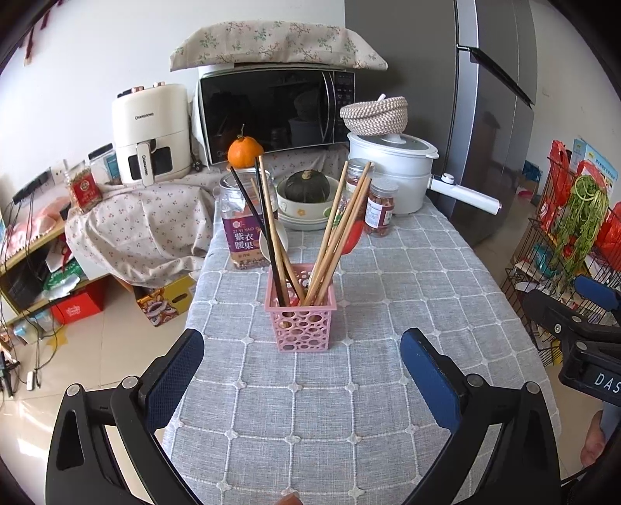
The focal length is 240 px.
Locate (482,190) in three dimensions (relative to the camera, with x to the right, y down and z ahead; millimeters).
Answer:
(672, -270, 678)

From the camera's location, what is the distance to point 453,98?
0.463 m

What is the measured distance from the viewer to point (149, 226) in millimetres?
550

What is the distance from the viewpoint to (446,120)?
0.519 metres

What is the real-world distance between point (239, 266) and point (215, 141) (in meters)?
0.348

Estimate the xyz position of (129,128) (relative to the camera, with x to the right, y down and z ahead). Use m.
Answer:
(-0.461, -0.352, 0.427)

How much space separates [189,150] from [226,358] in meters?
0.594

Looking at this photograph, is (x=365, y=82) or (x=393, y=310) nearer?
(x=393, y=310)

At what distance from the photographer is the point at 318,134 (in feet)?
2.122

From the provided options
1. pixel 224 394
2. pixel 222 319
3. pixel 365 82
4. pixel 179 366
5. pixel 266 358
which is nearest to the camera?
pixel 179 366

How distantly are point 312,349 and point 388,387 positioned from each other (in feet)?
0.381

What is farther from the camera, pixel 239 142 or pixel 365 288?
pixel 239 142

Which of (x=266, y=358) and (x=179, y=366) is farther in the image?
(x=266, y=358)

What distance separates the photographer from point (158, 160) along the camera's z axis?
52.1 cm

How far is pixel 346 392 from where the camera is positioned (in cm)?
26.4

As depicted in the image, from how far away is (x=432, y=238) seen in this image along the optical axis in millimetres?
504

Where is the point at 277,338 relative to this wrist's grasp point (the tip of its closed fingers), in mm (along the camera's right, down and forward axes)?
(-33, 61, 158)

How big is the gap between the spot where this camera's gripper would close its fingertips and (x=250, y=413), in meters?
0.198

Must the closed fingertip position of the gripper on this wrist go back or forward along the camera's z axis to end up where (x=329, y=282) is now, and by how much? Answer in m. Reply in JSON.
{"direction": "forward", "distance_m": 0.141}

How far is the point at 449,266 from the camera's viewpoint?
1.424ft

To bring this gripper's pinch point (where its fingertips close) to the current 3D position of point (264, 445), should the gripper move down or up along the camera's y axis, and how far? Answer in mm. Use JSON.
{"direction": "down", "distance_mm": 175}

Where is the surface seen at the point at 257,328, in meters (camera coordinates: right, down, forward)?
(-0.069, 0.099, 0.344)

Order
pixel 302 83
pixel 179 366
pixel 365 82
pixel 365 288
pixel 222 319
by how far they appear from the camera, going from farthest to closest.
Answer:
1. pixel 365 82
2. pixel 302 83
3. pixel 365 288
4. pixel 222 319
5. pixel 179 366

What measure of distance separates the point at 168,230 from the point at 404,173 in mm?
638

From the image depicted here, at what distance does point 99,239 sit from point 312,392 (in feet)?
2.180

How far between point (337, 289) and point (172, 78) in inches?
31.67

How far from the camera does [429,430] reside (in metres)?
0.206
